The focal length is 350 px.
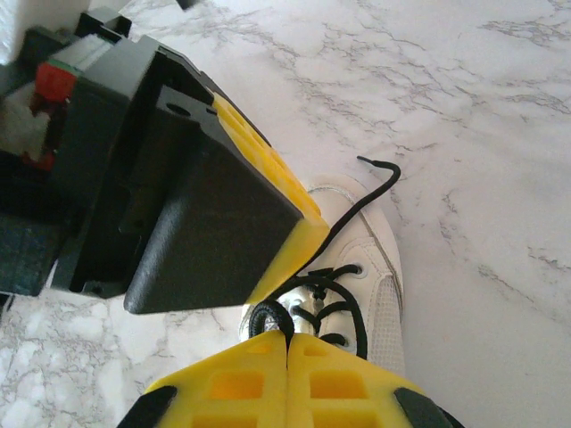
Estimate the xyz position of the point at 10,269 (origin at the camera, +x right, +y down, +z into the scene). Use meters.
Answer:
(-0.052, 0.010, 0.065)

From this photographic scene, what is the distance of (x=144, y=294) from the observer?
0.099 meters

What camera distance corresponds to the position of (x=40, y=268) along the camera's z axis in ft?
0.219

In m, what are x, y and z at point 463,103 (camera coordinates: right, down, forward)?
(0.135, -0.086, 0.264)

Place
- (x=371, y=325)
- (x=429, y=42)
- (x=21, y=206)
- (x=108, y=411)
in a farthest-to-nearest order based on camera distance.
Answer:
(x=429, y=42)
(x=108, y=411)
(x=371, y=325)
(x=21, y=206)

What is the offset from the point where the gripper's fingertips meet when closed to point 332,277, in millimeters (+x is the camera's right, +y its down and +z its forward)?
(21, -8, 68)

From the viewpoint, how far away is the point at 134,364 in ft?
0.767

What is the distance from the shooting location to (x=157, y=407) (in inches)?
2.30

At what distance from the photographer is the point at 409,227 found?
226mm

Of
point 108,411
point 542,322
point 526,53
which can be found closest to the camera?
point 542,322

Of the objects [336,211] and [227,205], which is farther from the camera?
[336,211]

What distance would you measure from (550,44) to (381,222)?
223 millimetres

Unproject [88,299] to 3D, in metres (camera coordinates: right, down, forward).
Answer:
(-0.155, 0.065, 0.275)

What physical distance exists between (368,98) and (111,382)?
0.289 m

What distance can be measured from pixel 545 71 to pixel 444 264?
174mm

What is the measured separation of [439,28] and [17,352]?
446mm

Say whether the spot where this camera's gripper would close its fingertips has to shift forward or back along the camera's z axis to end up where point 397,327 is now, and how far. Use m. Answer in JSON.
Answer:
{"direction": "forward", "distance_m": 0.060}

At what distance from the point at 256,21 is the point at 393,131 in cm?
25.6

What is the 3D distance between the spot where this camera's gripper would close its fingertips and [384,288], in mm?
77

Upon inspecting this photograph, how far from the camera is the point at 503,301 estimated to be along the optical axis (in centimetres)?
18.8

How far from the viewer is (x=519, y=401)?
164mm

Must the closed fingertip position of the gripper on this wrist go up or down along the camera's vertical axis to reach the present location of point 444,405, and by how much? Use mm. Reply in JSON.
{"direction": "down", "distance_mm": 57}

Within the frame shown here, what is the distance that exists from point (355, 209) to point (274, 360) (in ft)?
0.412

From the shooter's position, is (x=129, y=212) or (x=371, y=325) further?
(x=371, y=325)

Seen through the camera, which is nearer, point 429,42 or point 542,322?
point 542,322

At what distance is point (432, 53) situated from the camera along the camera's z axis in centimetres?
30.2

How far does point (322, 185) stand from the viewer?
8.10 inches
